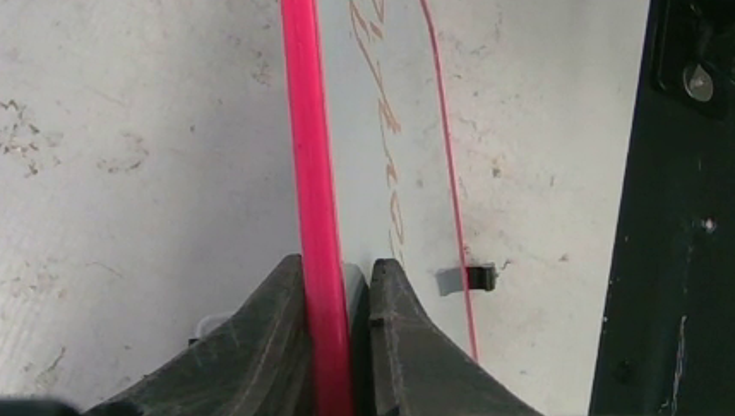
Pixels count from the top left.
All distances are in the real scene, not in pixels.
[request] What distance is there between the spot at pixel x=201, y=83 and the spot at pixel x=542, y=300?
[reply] 23.7 centimetres
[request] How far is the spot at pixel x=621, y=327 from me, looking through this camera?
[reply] 47.2 centimetres
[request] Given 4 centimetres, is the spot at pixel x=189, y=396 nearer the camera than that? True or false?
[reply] false
